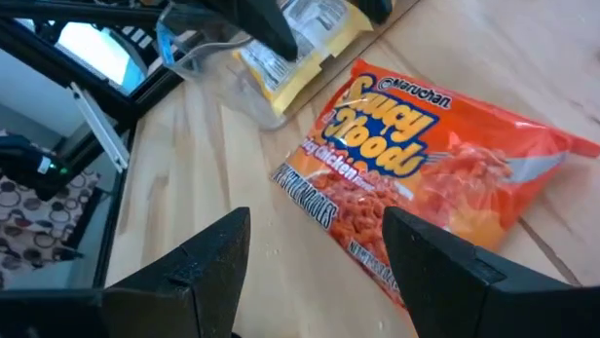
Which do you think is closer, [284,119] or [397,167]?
[397,167]

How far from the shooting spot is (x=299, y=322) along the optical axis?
0.637ft

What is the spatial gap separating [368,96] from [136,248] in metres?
0.294

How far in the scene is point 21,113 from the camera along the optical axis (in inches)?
120.01

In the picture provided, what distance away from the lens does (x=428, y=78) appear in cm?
23.3

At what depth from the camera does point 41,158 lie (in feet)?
1.994

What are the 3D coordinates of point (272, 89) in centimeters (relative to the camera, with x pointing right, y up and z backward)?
(-2.5, 7.3, -29.1)

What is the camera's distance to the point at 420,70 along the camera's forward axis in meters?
0.241

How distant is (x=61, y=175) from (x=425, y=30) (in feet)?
2.214

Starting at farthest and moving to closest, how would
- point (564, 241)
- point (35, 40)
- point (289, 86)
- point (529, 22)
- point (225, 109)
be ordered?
point (35, 40)
point (225, 109)
point (289, 86)
point (529, 22)
point (564, 241)

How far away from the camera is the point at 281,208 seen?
250 mm

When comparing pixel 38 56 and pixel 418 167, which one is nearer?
pixel 418 167

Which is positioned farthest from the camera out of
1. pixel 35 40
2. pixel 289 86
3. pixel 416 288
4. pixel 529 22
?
pixel 35 40

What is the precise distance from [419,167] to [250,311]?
5.83 inches

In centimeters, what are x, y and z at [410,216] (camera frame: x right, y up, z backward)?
(3.3, -1.4, -9.7)

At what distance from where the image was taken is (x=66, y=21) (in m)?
0.427

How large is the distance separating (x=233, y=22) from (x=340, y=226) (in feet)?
0.363

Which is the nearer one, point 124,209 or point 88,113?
point 124,209

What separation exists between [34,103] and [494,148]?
3.984 metres

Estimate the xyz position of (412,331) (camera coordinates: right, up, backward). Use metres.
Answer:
(0.056, -0.081, -0.158)

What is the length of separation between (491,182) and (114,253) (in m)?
0.387

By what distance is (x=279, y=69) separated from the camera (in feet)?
0.949

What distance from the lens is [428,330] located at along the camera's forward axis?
8.1 centimetres
